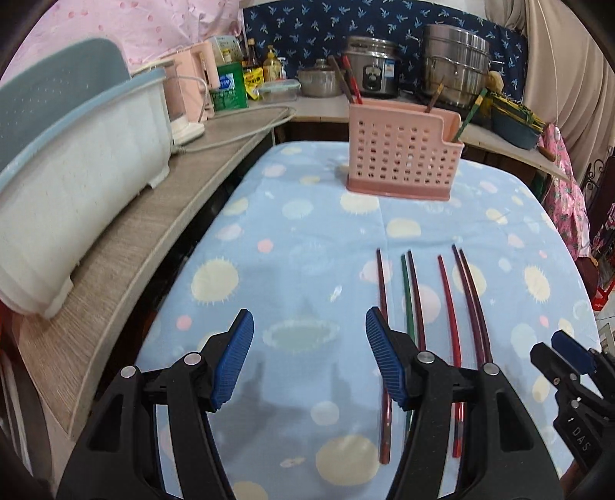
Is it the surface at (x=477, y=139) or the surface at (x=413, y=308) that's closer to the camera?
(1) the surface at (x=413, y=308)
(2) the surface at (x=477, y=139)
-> 1
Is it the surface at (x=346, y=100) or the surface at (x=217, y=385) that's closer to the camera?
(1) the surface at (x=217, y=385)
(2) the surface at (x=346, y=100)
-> 1
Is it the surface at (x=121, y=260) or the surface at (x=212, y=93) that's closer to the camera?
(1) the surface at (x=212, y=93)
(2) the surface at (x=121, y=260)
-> 2
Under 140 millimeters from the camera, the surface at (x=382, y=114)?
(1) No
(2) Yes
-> 1
